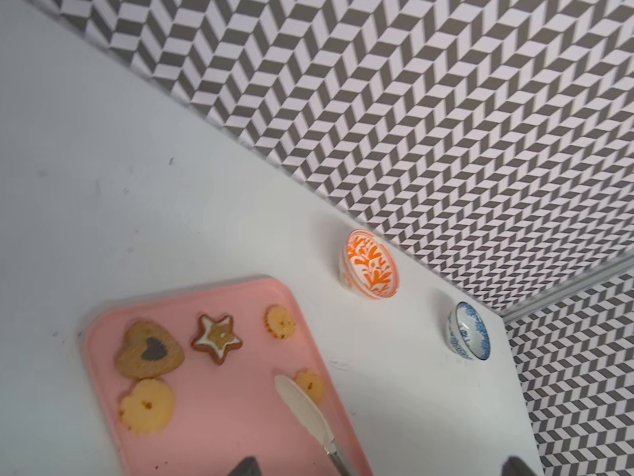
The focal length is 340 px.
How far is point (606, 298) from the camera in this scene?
2.387 ft

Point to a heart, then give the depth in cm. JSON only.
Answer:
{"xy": [149, 357], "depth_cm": 32.8}

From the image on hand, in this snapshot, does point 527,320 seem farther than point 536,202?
Yes

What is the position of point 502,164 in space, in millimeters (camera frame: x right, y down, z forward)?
(339, -124, 585)

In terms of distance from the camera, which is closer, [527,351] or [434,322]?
[434,322]

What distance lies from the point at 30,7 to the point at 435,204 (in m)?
0.638

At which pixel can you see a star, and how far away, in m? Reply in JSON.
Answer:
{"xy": [218, 338], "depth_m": 0.377}

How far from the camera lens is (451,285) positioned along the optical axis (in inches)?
32.80

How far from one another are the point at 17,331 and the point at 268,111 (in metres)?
0.395

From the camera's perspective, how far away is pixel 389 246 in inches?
28.03

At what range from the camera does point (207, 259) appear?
16.90 inches

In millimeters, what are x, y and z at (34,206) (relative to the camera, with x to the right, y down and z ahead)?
(-257, -25, 351)

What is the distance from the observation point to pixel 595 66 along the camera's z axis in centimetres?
45.5

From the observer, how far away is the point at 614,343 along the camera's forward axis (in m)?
0.679

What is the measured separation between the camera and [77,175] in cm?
39.1

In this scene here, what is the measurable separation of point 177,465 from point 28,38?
46.8 centimetres

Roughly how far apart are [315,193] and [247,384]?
1.211ft

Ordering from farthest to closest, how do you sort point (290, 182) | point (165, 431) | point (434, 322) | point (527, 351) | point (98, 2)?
1. point (527, 351)
2. point (434, 322)
3. point (290, 182)
4. point (98, 2)
5. point (165, 431)

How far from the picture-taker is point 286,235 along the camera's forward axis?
54.0 centimetres
